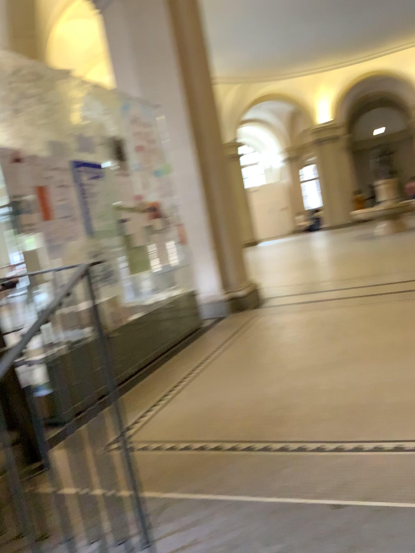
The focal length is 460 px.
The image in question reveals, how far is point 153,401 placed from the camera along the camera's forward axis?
3.00 metres

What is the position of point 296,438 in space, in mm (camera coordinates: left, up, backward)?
(-408, -760, -2148)

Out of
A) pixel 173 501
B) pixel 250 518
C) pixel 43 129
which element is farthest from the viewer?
pixel 43 129

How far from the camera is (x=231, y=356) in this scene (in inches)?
146

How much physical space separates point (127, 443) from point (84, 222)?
182 centimetres

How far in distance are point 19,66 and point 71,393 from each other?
85.0 inches

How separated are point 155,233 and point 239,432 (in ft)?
8.63

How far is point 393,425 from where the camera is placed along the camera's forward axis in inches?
82.7

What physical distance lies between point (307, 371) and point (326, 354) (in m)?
0.34

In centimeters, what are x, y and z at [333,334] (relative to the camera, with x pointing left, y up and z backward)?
(-101, -49, -375)

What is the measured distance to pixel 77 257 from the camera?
127 inches

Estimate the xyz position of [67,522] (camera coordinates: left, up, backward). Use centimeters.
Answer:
(56, -98, -182)

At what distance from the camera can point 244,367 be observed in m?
3.37

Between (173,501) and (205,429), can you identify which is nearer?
(173,501)

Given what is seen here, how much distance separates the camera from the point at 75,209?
11.1 ft

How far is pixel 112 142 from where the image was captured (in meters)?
3.98

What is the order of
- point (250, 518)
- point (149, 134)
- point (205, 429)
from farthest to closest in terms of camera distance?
point (149, 134) > point (205, 429) > point (250, 518)

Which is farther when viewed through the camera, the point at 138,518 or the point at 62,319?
the point at 62,319

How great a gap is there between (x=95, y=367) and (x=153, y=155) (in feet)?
7.83

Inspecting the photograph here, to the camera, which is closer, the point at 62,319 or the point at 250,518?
the point at 250,518

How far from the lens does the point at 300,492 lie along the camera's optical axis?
1.73m

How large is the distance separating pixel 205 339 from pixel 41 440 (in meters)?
2.65

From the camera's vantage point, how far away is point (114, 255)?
12.4ft
